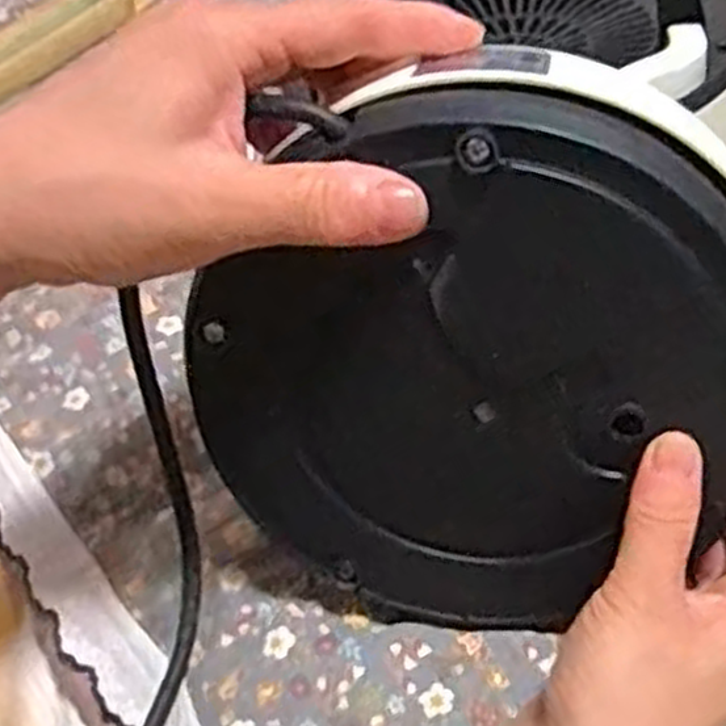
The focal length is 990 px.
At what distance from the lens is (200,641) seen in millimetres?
398

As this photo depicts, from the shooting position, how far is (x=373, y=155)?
0.283 meters

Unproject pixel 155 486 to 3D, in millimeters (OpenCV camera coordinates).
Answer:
(-85, 54, 456)

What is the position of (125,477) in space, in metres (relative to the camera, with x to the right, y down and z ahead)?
(-0.099, 0.051, 0.462)

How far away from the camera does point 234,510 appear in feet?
1.388

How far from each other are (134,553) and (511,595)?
0.536 ft

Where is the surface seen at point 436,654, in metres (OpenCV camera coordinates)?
(0.029, 0.109, 0.369)

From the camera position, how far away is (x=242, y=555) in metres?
0.405

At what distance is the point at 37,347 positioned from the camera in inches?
20.48

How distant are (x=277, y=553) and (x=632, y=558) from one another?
15.5cm

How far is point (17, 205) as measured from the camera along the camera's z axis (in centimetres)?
27.4

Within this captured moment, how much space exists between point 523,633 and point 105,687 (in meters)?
0.161

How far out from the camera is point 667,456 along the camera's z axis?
1.002 feet

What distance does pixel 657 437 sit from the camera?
309mm

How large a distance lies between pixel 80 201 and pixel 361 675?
19.2 cm

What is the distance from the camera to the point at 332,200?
275 mm
